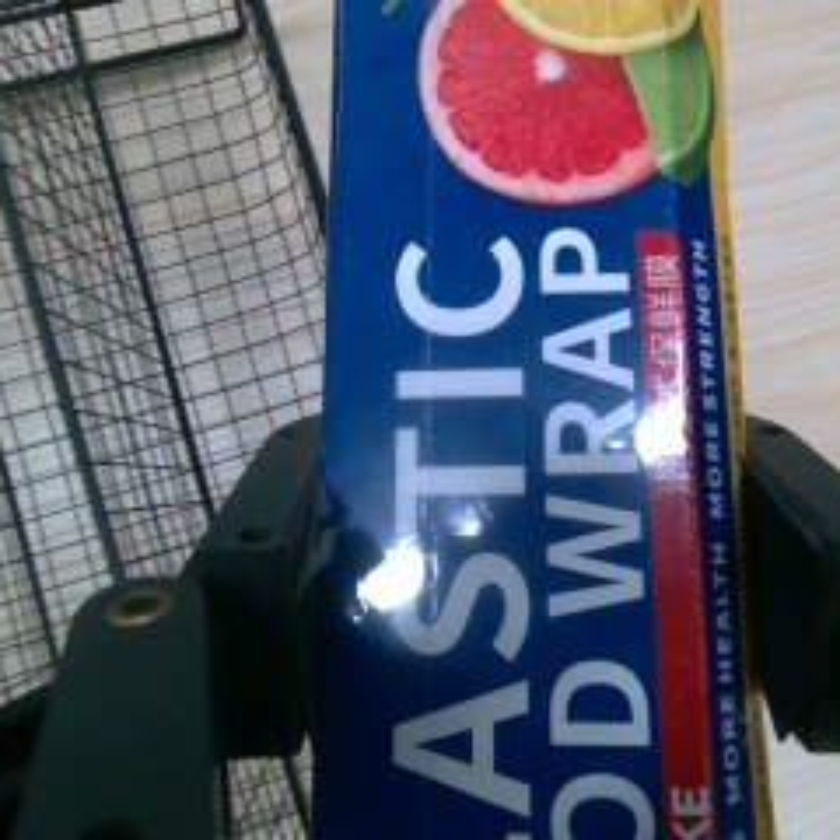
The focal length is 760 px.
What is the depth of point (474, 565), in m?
0.081
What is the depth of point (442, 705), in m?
0.078
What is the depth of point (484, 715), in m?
0.078
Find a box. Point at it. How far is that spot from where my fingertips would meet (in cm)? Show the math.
Where the fingertips would meet: at (516, 470), depth: about 11.4 cm
Box: at (537, 698), depth: about 7.7 cm
Forward = object depth - fingertip depth = 7.7 - 11.4 = -3.7 cm
Right of the fingertips: about -0.1 cm
Down from the fingertips: about 2.1 cm
Straight-line distance = sqrt(forward^2 + right^2 + down^2) = sqrt((-3.7)^2 + (-0.1)^2 + 2.1^2) = 4.3 cm
